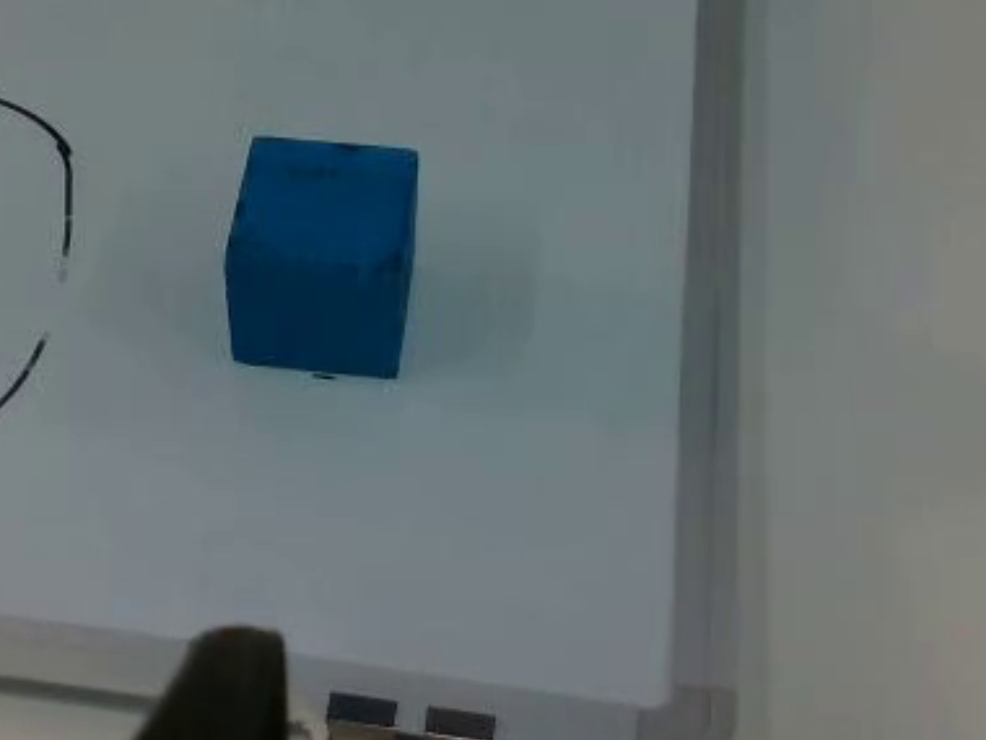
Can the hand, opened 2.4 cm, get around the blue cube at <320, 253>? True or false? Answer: False.
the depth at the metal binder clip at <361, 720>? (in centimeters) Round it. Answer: 40 cm.
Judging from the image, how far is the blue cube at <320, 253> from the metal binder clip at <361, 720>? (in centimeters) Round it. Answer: 12 cm.
